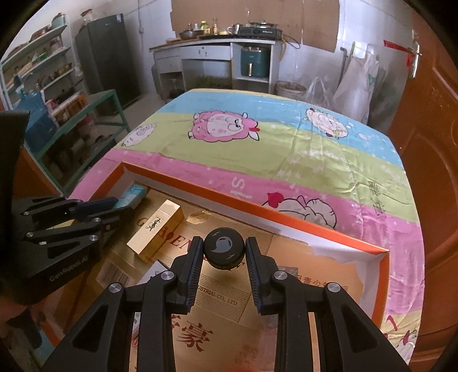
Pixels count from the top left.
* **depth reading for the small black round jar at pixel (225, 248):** 0.117 m
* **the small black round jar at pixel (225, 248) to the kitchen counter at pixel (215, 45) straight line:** 1.544 m
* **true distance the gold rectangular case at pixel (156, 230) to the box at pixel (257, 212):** 0.087 m
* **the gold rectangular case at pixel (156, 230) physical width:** 0.023 m
